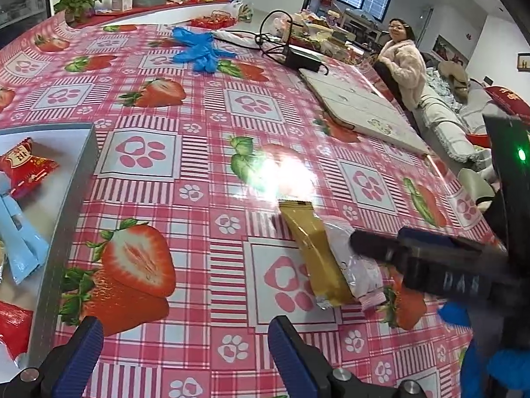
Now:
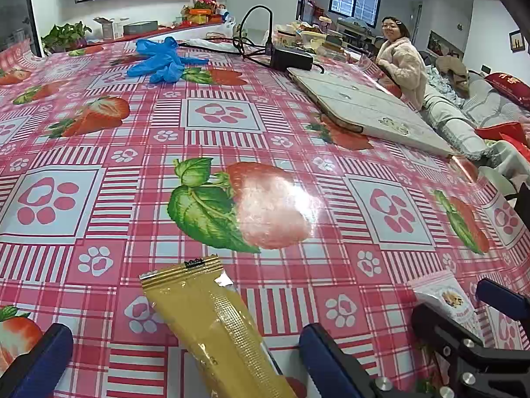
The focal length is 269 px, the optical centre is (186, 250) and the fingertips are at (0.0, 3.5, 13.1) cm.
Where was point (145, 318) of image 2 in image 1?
[228, 225]
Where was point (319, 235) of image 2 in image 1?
[320, 193]
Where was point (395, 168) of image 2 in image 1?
[375, 158]
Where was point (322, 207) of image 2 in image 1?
[322, 178]
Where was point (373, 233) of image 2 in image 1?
[354, 197]
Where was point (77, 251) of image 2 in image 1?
[177, 186]
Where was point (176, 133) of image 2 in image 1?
[225, 116]
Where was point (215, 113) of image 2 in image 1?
[249, 104]
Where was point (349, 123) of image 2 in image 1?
[343, 122]
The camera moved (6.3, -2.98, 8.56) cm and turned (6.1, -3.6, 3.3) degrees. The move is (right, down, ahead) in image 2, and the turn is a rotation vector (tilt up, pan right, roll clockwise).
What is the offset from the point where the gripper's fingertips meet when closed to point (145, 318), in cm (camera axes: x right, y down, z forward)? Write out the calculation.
Match in image 1: (228, 225)
Lens distortion: small
Corrected for the turn = (228, 225) rotated by (-6.1, 3.6, -3.3) degrees = (245, 251)
Shift in x = 245 - 145 = 100 px
Pixels from centre = 245 - 186 = 59 px
Depth = (focal length · move right - pixels from centre · move ahead) / shift = (269 · 6.3 - 59 · 8.56) / 100 = (1694.7 - 505.04) / 100 = 1189.66 / 100 = 11.9 cm
Right of the camera ≈ -1.9 cm
Down from the camera ≈ 3.1 cm
Offset = (right, down, depth) - fingertips = (-1.9, 3.1, 11.9) - (0.0, 3.5, 13.1) = (-1.9, -0.4, -1.2) cm
Is that point where the fingertips would close? yes
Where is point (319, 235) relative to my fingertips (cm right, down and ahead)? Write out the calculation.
Match in image 1: (320, 193)
Lens distortion: too large to triangulate
Depth by eye ≈ 14.5 cm
Right of the camera ≈ 7.9 cm
Down from the camera ≈ -0.8 cm
Offset = (right, down, depth) - fingertips = (7.9, -0.8, 14.5) - (0.0, 3.5, 13.1) = (7.9, -4.3, 1.4) cm
Is that point where the fingertips would close? no
